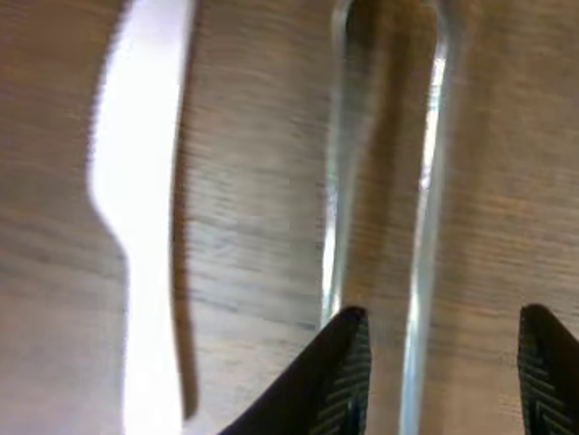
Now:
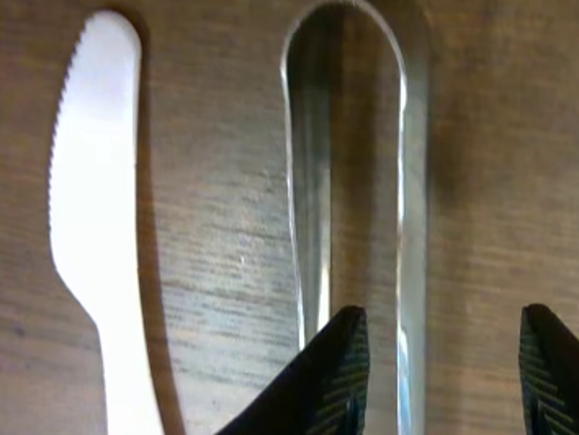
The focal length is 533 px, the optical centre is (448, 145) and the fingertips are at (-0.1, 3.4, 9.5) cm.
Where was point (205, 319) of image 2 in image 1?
[225, 253]
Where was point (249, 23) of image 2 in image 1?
out of view
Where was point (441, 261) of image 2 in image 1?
[447, 207]
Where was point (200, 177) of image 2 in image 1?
[235, 121]
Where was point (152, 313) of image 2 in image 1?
[176, 247]
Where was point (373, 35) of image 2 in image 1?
[410, 0]
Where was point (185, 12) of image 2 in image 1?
out of view
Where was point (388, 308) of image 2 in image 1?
[399, 248]
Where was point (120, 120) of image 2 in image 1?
[168, 66]
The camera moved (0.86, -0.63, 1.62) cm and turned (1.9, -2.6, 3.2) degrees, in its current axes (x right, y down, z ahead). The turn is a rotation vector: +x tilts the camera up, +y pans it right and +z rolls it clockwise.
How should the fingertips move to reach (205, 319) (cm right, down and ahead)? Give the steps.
In image 1: (225, 253)
Lens distortion: small
Corrected for the turn = (225, 253) rotated by (-1.9, 2.6, -3.2) degrees = (258, 281)
Disparity in x = 258 - 205 = 53 px
Pixels from centre = 258 - 448 = -190 px
Depth = (focal length · move right - pixels from centre · move ahead) / disparity = (533 · 0.86 - (-190) · 1.62) / 53 = (458.38 - (-307.8)) / 53 = 766.18 / 53 = 14.5 cm
Right of the camera = (x - centre x) · depth / focal length = (205 - 448) · 14.5 / 533 = -6.6 cm
Down from the camera = (y - centre y) · depth / focal length = (319 - 145) · 14.5 / 533 = 4.7 cm
From the fingertips = (right, down, depth) - fingertips = (-6.6, 4.7, 14.5) - (-0.1, 3.4, 9.5) = (-6.5, 1.3, 5.0) cm
Would closing now pinch that exact spot? no
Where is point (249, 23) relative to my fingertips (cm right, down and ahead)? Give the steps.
In image 1: out of view, so can't triangulate
Depth by eye ≈ 10.4 cm
Right of the camera = (x - centre x) · depth / focal length = (249 - 448) · 10.4 / 533 = -3.9 cm
Down from the camera = (y - centre y) · depth / focal length = (23 - 145) · 10.4 / 533 = -2.4 cm
From the fingertips = (right, down, depth) - fingertips = (-3.9, -2.4, 10.4) - (-0.1, 3.4, 9.5) = (-3.8, -5.8, 0.9) cm
Would closing now pinch that exact spot? no
